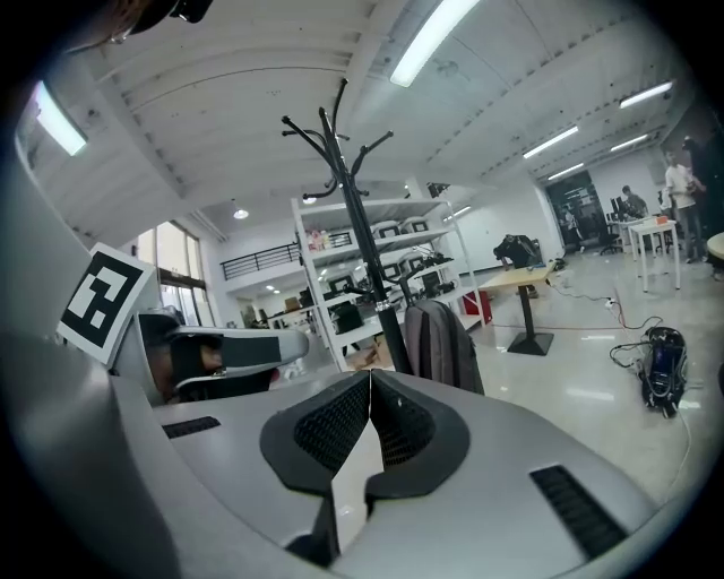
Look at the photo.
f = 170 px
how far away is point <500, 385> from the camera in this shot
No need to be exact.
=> 1.02 m.
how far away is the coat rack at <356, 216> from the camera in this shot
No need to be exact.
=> 0.44 m.
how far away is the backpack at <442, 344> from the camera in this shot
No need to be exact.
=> 0.33 m.
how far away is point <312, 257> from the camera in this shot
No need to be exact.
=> 1.36 m.
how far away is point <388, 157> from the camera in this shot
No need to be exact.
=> 2.34 m.
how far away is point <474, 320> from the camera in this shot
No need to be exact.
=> 2.08 m.
